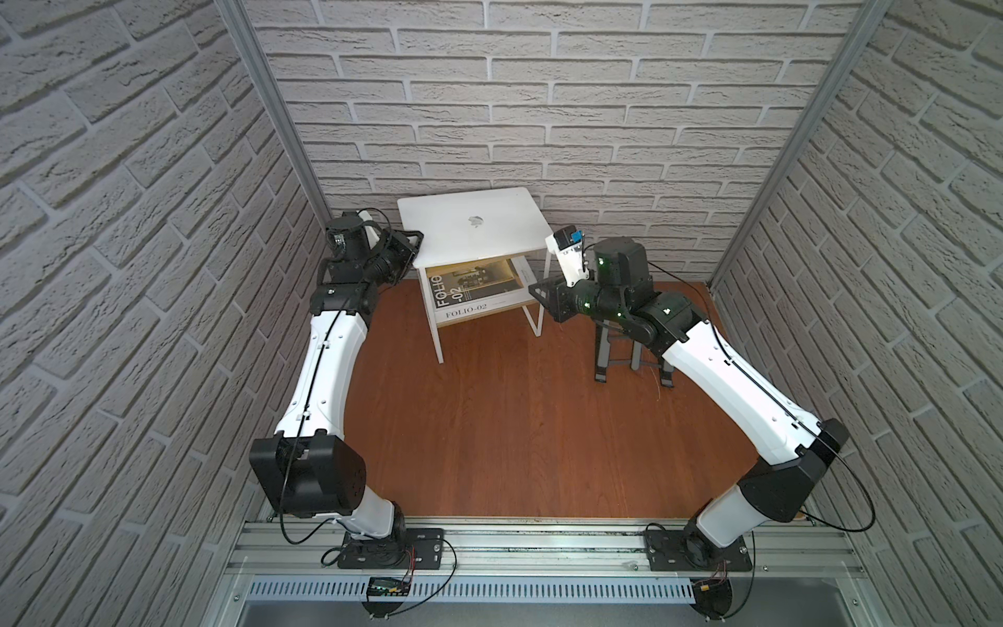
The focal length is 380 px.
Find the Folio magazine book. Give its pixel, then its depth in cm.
(485, 288), 93.9 cm
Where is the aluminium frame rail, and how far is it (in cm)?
(426, 548), 75.1 cm
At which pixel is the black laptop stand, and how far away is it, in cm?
(604, 334), 102.1 cm
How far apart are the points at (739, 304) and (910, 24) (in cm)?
67.9
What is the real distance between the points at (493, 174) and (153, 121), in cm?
64.2
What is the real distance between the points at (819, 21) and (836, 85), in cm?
13.3
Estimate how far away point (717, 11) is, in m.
0.72
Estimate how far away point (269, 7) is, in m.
0.72
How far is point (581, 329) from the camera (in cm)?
111.7
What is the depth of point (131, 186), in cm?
52.9
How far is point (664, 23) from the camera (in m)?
0.74
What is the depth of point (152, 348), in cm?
56.7
